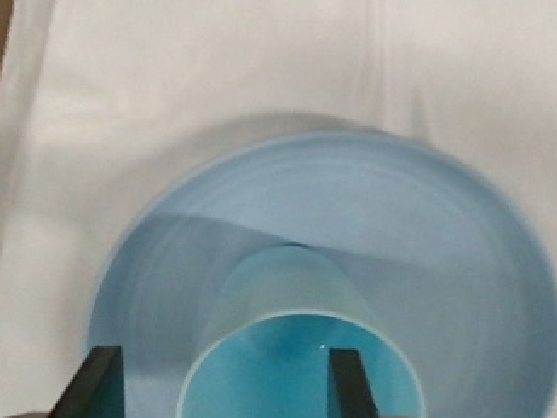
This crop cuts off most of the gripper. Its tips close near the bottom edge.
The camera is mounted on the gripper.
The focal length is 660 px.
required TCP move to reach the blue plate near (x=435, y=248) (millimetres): 82 to the right / 14 up / 117 forward
